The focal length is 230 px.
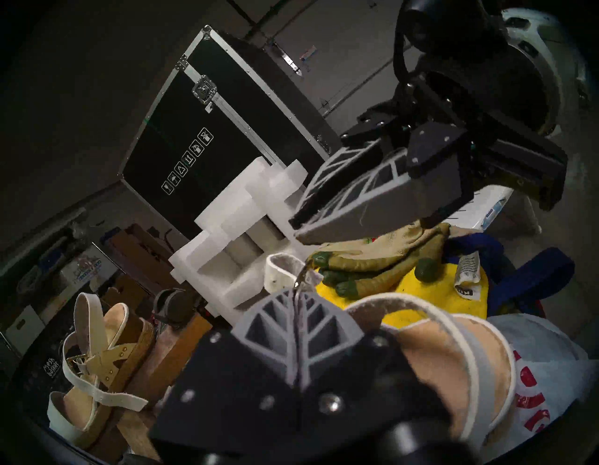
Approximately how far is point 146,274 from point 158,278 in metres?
0.136

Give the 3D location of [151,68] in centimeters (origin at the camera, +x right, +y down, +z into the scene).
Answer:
(-176.9, -194.5, 231.8)

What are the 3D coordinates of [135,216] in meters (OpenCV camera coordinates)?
(-2.075, -0.184, 2.700)

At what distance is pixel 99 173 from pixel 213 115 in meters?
2.534

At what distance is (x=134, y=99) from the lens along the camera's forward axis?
99.04 inches

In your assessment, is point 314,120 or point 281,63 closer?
point 314,120

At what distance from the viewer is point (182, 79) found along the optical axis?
963 mm

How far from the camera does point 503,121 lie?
7.9cm

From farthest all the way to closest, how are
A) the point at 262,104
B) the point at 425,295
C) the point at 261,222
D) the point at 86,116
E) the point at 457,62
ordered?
1. the point at 86,116
2. the point at 261,222
3. the point at 262,104
4. the point at 425,295
5. the point at 457,62

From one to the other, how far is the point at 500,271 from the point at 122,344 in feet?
1.419

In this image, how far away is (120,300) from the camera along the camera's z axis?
170.3cm

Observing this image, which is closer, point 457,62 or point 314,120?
point 457,62

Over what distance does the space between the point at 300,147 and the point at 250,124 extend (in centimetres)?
25.8

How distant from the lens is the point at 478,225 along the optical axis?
2.402 ft

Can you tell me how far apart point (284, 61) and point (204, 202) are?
7.612ft

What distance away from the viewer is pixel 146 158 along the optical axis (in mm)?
1223

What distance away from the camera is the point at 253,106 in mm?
986

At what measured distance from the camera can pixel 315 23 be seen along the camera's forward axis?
230.1 centimetres

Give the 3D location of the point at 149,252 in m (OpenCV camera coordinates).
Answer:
(-1.809, 0.268, 2.599)

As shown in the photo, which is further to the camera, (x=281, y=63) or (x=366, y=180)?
(x=281, y=63)

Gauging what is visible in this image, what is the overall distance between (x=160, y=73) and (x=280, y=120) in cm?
266.0

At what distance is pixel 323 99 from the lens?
272.0 cm

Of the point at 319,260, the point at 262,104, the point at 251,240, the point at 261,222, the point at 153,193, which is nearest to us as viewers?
the point at 319,260
